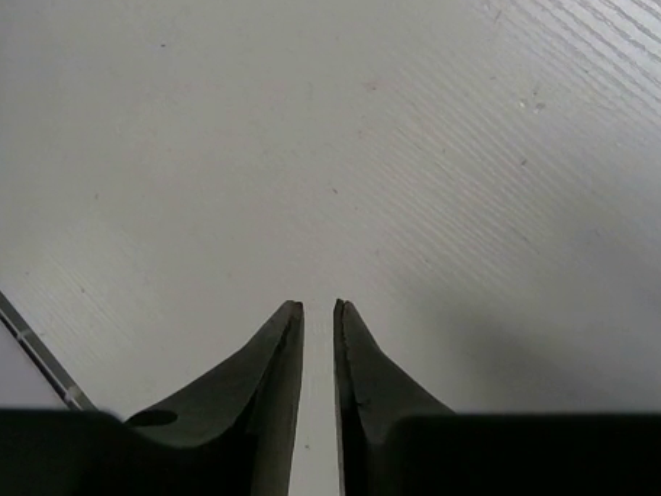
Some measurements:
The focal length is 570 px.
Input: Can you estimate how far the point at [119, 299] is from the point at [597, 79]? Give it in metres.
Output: 0.305 metres
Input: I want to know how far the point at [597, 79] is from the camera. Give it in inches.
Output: 8.6 inches
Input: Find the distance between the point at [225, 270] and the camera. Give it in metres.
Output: 0.325 metres
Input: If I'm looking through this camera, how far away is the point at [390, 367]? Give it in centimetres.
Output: 9.6 centimetres
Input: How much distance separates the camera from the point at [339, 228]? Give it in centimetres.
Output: 28.5 centimetres
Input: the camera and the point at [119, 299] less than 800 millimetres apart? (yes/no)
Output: Yes
